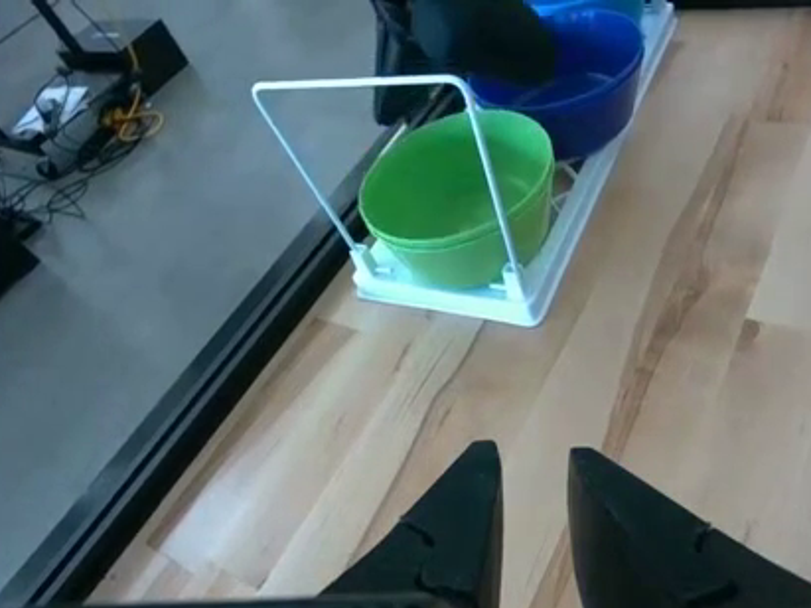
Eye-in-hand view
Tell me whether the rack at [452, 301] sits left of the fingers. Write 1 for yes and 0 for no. 1
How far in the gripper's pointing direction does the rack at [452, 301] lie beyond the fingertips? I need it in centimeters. 29 cm.
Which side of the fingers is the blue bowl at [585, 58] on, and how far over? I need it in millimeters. 65 mm to the right.
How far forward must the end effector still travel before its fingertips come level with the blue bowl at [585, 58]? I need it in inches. 17 in.
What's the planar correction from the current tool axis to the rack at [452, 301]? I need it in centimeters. 3 cm to the left, 5 cm down.
